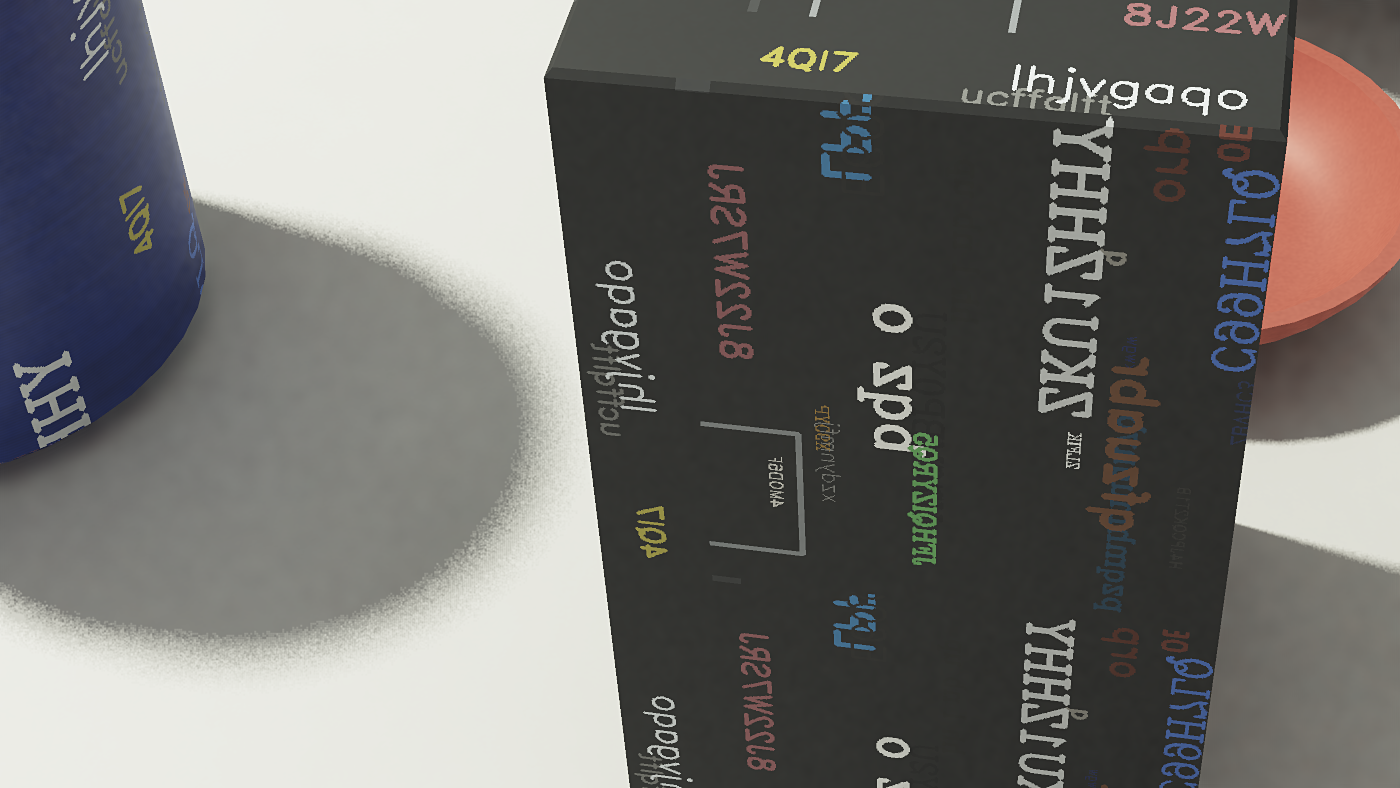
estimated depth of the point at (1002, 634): 30.5 centimeters
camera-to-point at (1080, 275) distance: 26.3 centimeters
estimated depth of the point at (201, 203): 44.9 centimeters
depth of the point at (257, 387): 41.6 centimeters
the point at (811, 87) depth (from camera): 25.4 centimeters
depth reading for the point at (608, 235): 27.2 centimeters
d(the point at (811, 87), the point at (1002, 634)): 8.1 centimeters
